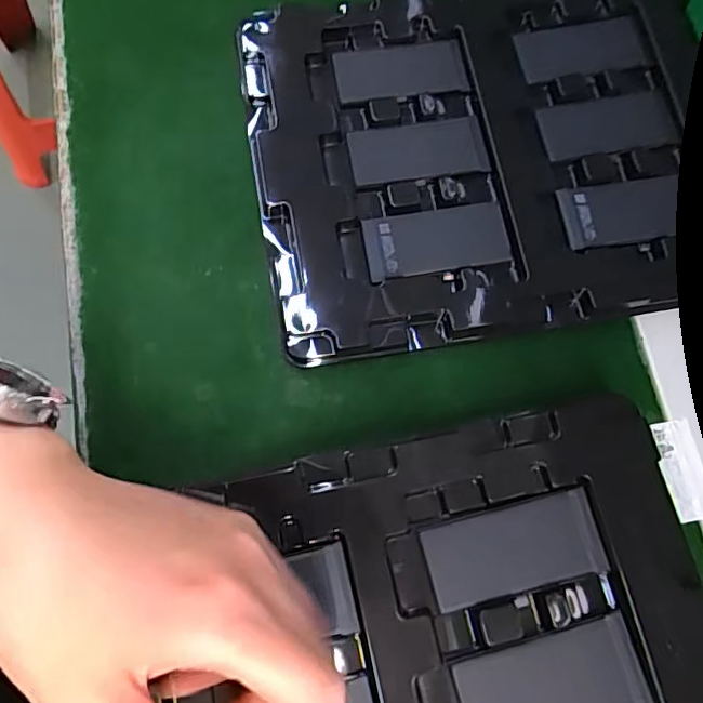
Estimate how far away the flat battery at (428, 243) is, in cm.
32.8
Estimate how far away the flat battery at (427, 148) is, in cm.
34.4
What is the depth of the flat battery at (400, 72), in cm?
36.1
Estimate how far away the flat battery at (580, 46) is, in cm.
36.0
